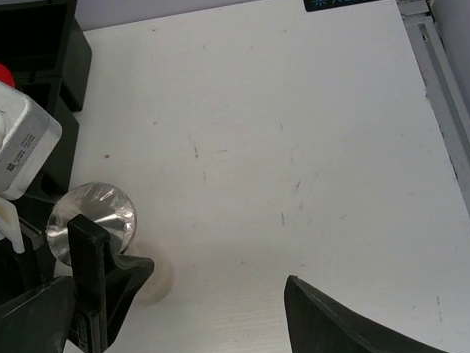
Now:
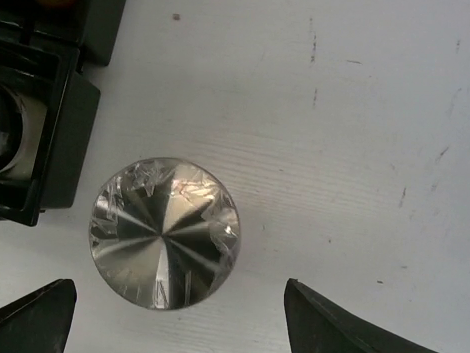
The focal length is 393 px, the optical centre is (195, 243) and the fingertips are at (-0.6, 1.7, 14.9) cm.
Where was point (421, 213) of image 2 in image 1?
[299, 225]
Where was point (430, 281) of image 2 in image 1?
[325, 269]
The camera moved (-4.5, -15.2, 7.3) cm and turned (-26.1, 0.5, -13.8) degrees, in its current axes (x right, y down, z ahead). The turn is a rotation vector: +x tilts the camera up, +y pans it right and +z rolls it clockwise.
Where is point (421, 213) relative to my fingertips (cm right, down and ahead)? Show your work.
Match in image 1: (299, 225)
Lens distortion: small
Without the rotation = (299, 225) rotated by (26.1, -0.5, 13.8) degrees = (332, 60)
Disparity in y = 60 − 213 = -153 px
Pixels from centre = 60 − 243 = -183 px
Depth = (focal length × move down − pixels from centre × move ahead) ÷ disparity = (393 × (-15.2) − (-183) × 7.3) ÷ (-153) = (-5973.6 − (-1335.9)) ÷ (-153) = -4637.7 ÷ (-153) = 30.3 cm
Right of the camera ≈ 17.6 cm
Down from the camera ≈ -2.4 cm
Offset = (right, down, depth) − fingertips = (17.6, -2.4, 30.3) − (-0.6, 1.7, 14.9) = (18.2, -4.1, 15.4) cm
Is that point where the fingertips would close? no
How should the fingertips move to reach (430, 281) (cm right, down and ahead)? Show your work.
Match in image 1: (325, 269)
Lens distortion: small
Without the rotation = (325, 269) rotated by (26.1, -0.5, 13.8) degrees = (341, 117)
Disparity in y = 117 − 281 = -164 px
Pixels from centre = 117 − 243 = -126 px
Depth = (focal length × move down − pixels from centre × move ahead) ÷ disparity = (393 × (-15.2) − (-126) × 7.3) ÷ (-164) = (-5973.6 − (-919.8)) ÷ (-164) = -5053.8 ÷ (-164) = 30.8 cm
Right of the camera ≈ 18.7 cm
Down from the camera ≈ 3.0 cm
Offset = (right, down, depth) − fingertips = (18.7, 3.0, 30.8) − (-0.6, 1.7, 14.9) = (19.3, 1.3, 15.9) cm
Is that point where the fingertips would close? no
